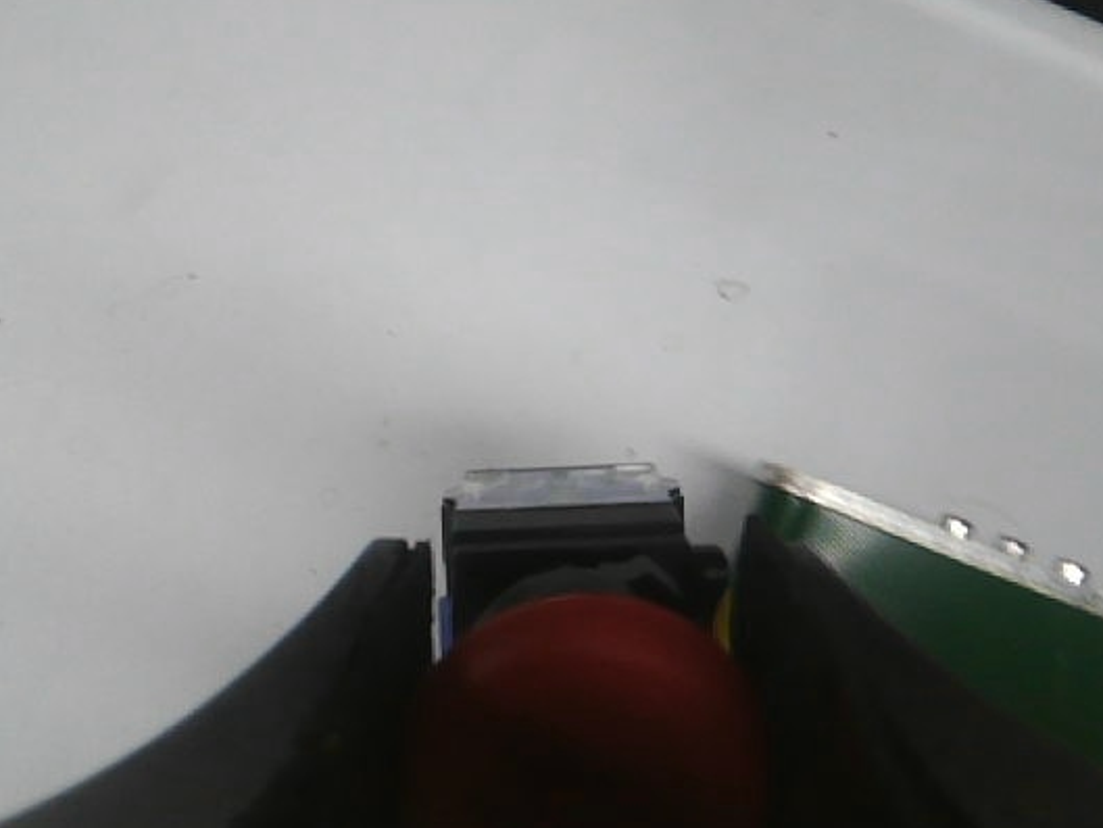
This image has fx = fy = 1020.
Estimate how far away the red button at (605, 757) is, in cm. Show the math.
Physical size ≈ 3.6 cm
Edges: (407, 757), (762, 757)
Apparent size = 762 - 407 = 355 px
Depth = focal length * physical size / apparent size = 1020 * 3.6 / 355 = 10.3 cm
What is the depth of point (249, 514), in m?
0.280
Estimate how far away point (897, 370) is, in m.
0.297
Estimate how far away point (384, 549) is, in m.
0.118
